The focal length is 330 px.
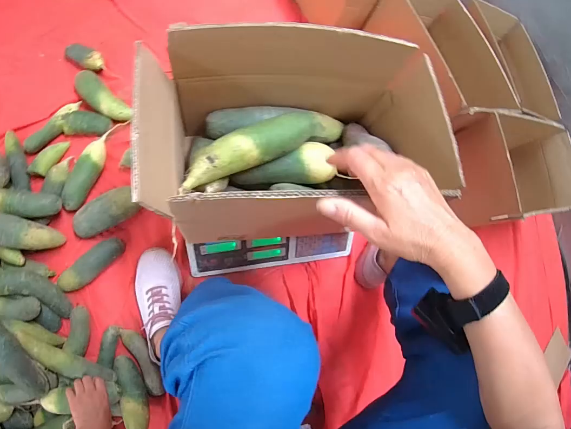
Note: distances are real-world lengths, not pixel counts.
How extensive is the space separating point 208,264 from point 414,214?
447 millimetres

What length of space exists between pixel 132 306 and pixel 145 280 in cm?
8.1

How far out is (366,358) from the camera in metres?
0.64

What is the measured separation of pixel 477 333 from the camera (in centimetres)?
24.0

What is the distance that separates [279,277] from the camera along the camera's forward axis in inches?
26.17

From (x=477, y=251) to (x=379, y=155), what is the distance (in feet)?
0.40

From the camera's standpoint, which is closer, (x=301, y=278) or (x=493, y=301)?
(x=493, y=301)

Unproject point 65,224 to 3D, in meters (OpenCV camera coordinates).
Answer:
(-0.471, 0.006, 0.607)

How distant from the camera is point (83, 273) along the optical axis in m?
0.56

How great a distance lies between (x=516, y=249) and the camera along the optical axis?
2.580ft

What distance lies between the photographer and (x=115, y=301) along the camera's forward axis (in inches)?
23.87

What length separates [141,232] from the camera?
63.4 cm

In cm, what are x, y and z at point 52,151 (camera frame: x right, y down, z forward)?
(-51.3, -16.4, 60.6)

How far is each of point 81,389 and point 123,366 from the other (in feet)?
0.39

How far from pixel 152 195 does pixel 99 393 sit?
396 mm

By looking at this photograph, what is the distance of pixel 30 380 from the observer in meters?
0.40

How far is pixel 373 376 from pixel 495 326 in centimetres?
45.6

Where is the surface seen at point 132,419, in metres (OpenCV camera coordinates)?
(-0.288, 0.381, 0.495)

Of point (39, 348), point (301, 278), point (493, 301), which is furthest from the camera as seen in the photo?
point (301, 278)

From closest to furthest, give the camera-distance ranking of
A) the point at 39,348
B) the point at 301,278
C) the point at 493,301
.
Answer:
the point at 493,301
the point at 39,348
the point at 301,278

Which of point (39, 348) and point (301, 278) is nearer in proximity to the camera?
point (39, 348)

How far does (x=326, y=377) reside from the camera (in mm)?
632
